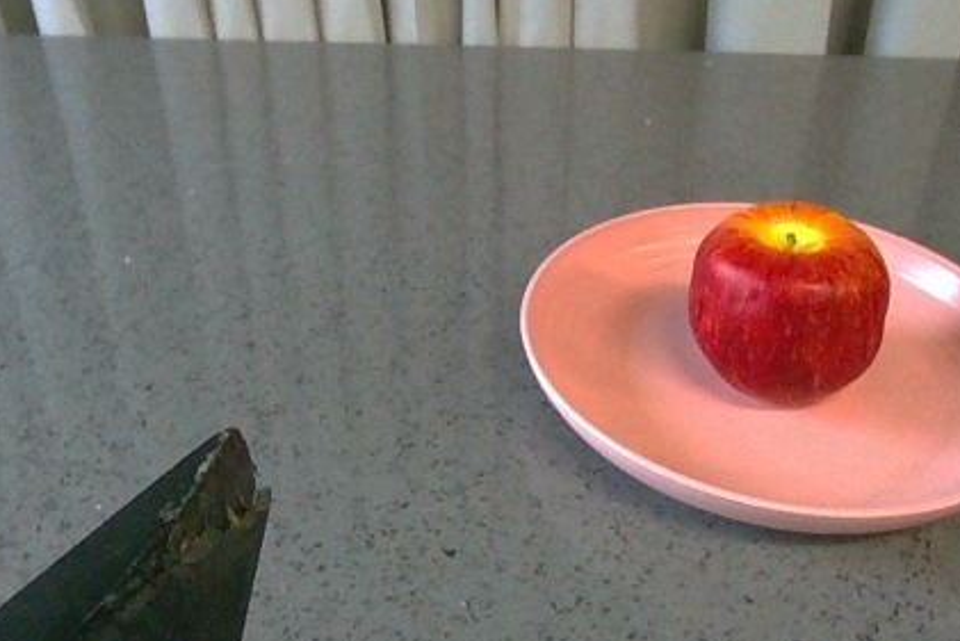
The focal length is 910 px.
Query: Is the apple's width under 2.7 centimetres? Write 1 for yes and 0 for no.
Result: 0
